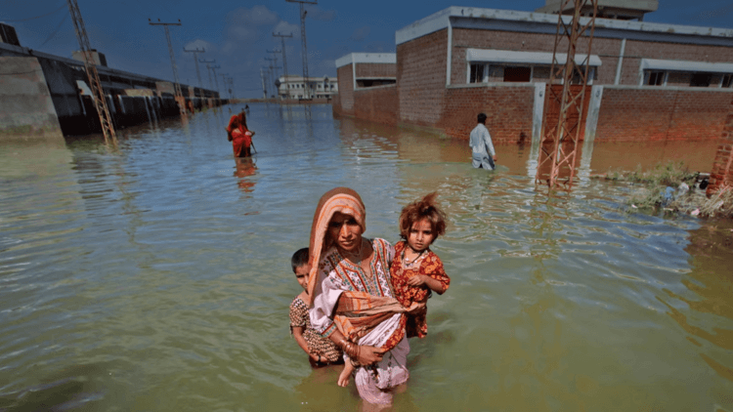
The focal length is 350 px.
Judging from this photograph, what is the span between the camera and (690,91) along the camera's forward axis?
50.8ft

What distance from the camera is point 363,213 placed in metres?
1.82

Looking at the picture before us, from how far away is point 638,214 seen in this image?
19.7 ft

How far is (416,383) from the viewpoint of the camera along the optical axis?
2.60 m

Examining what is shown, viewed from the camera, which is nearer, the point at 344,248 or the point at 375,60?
the point at 344,248

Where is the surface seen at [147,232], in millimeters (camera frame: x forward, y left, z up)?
(5539, 3514, -430)

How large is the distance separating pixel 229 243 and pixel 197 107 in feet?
208

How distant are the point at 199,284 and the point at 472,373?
312 centimetres

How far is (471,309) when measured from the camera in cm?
350

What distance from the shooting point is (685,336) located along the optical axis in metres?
3.00

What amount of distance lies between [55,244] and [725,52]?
33.0 meters

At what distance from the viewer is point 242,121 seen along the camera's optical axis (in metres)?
11.7

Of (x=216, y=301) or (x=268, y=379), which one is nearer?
(x=268, y=379)

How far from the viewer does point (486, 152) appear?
30.2 feet

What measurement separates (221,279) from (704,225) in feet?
23.5

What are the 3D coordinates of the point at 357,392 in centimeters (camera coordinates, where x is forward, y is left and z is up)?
(239, 6, -130)

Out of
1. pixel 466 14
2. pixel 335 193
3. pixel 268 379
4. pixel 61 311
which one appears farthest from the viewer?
pixel 466 14

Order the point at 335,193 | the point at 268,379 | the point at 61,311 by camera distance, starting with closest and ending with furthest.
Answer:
1. the point at 335,193
2. the point at 268,379
3. the point at 61,311

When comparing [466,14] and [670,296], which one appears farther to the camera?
[466,14]

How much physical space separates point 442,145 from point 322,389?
14023 millimetres

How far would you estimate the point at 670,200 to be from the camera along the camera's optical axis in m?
6.23

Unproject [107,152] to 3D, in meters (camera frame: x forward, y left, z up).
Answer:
(14.28, 10.68, 2.20)

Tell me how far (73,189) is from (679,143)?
22552mm
